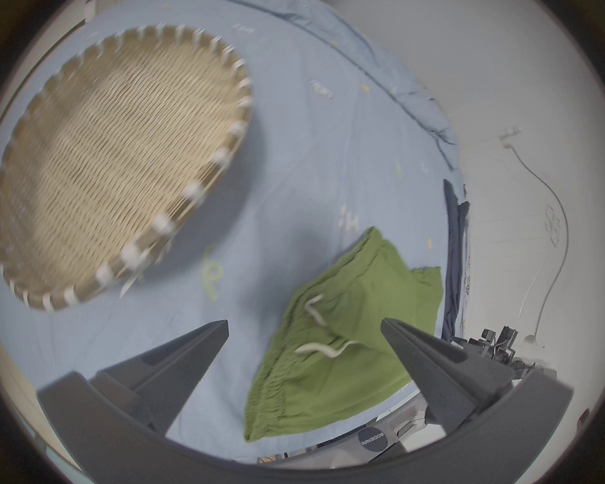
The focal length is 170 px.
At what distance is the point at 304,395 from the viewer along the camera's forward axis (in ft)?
0.496

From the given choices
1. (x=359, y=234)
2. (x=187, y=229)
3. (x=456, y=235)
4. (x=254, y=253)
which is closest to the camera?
(x=187, y=229)

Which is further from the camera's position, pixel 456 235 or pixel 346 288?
pixel 456 235

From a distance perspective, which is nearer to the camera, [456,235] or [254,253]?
[254,253]

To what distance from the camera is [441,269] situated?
16.94 inches

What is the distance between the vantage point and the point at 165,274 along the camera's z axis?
0.125 m

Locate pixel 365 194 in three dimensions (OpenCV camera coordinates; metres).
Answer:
(0.105, -0.078, 0.259)

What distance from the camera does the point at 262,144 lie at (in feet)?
0.583

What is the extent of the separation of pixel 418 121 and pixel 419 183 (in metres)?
0.348

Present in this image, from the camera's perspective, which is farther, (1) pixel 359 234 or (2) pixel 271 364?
(1) pixel 359 234

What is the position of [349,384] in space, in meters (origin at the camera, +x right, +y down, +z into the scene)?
(0.067, 0.205, 0.187)

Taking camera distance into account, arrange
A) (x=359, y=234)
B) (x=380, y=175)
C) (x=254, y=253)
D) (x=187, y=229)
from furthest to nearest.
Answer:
(x=380, y=175) > (x=359, y=234) > (x=254, y=253) > (x=187, y=229)

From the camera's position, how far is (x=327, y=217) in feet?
0.707

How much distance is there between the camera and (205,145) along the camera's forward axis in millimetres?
129

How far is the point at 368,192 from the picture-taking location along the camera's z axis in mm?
263

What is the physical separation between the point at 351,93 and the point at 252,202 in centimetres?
34.3

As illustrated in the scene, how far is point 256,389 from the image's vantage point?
5.25 inches

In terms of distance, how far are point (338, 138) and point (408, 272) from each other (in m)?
0.252

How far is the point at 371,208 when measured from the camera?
0.263 meters

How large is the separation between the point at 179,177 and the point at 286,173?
116 mm

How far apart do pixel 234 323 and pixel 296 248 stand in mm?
106

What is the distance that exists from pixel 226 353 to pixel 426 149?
772 mm

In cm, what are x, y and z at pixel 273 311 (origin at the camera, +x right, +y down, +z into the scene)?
(-3.2, 7.6, 17.3)
